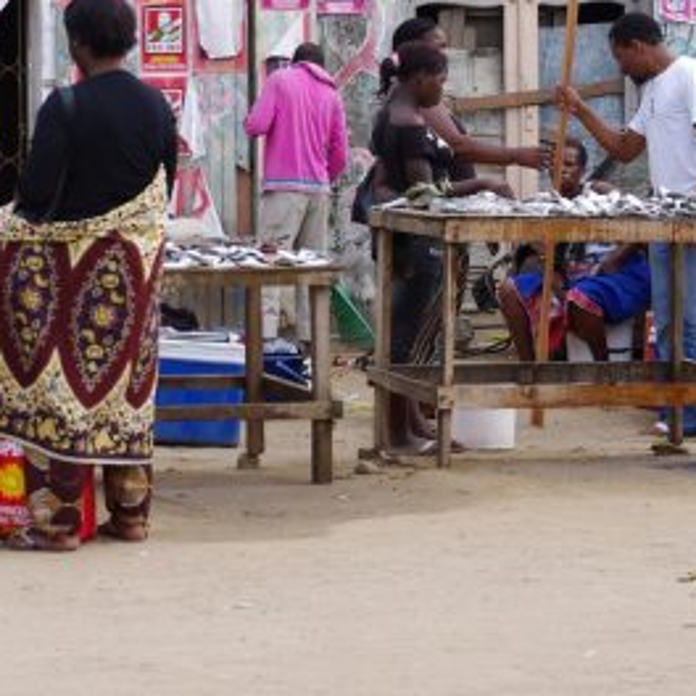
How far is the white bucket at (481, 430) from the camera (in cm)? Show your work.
Endpoints: (451, 430), (517, 430)
Actual size: about 26.4 cm
Size in pixels = 517 - 451 = 66 px
Focal length: about 2630 px
Depth = focal length * actual size / size in pixels = 2630 * 26.4 / 66 = 1052.0 cm
